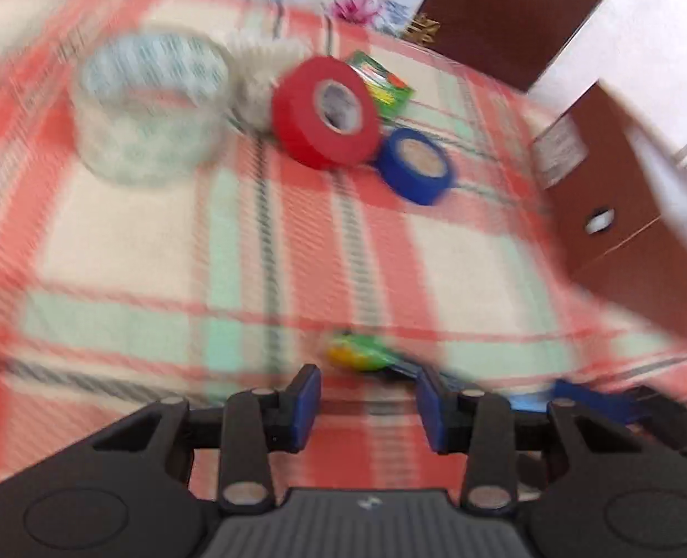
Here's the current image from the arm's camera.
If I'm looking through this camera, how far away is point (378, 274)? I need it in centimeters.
21.4 cm

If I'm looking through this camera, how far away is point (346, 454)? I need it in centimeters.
15.8 cm

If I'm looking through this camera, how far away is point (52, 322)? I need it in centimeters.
13.3 cm

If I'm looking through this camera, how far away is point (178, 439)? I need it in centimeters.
8.1 cm

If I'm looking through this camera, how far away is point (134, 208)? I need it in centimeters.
17.3 cm

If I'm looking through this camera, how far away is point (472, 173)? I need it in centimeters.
31.0 cm

